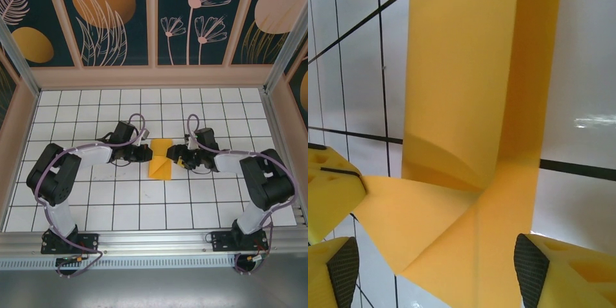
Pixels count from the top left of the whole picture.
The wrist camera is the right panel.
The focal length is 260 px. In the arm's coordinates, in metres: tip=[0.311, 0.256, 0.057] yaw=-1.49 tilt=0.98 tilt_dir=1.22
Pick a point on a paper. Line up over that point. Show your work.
Paper: pixel (457, 94)
Going straight down, the gripper lands at: (513, 220)
Error right in the image: about -0.033 m
Error up in the image: about 0.061 m
Image right, in the arm's axes = (cos(yaw), sin(yaw)) = (cos(-1.49), sin(-1.49)) = (0.081, -0.997)
Image up, in the arm's axes = (-sin(yaw), cos(yaw)) = (0.997, 0.081)
Move = error right * image right + error up * image up = -0.033 * (0.081, -0.997) + 0.061 * (0.997, 0.081) = (0.058, 0.038) m
New position = tip + move = (0.311, 0.256) + (0.058, 0.038) = (0.369, 0.294) m
Distance to move = sqrt(0.058^2 + 0.038^2) = 0.069 m
Lined up already (within 0.02 m)? 0.069 >= 0.02, so no
